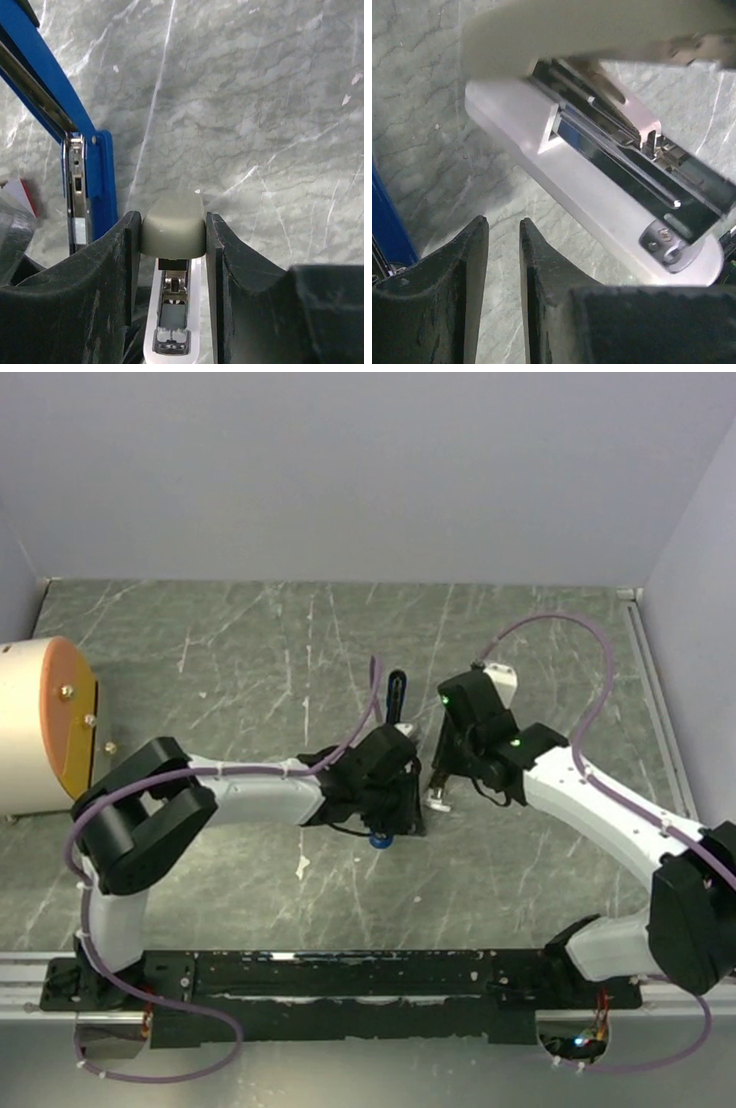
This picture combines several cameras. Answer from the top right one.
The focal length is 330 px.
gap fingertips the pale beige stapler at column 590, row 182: 0.061 m
